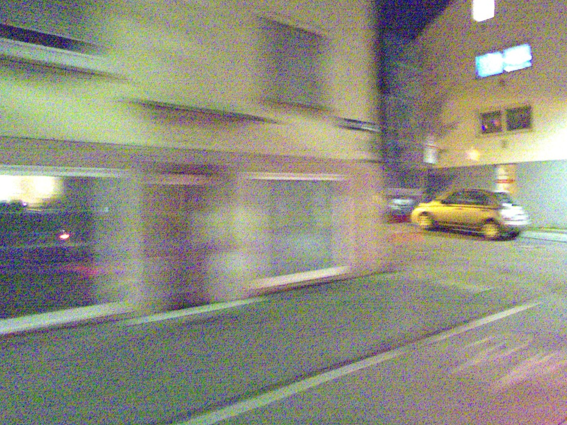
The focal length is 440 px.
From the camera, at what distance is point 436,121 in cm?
2365

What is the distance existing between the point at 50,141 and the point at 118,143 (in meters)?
0.70

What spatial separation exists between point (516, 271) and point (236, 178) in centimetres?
569

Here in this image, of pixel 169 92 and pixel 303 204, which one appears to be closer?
pixel 169 92

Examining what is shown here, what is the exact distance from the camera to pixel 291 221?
700 cm

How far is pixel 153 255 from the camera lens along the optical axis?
20.1ft

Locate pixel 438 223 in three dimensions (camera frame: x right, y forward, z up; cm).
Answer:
(529, 1494, -36)

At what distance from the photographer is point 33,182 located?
4.89 m

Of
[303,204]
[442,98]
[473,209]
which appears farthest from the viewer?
[442,98]

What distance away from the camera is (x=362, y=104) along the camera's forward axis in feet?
25.9

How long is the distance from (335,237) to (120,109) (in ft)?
12.7

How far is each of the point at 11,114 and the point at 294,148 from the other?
12.3 ft

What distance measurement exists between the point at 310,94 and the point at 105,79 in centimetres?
322

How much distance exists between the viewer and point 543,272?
8.13 metres

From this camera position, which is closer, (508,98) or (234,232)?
(234,232)

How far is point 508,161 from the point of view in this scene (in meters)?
20.8

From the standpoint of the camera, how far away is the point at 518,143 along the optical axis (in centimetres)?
2020

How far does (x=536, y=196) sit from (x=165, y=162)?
1910 centimetres

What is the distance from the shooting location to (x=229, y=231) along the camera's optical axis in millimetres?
6262

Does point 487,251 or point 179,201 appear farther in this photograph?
point 487,251

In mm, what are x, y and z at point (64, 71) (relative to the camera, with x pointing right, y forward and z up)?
(-2411, 4997, 1502)

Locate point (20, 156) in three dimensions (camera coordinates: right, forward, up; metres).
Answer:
(-2.71, 4.76, 0.56)

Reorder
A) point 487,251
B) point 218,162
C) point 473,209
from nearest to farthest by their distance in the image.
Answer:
1. point 218,162
2. point 487,251
3. point 473,209
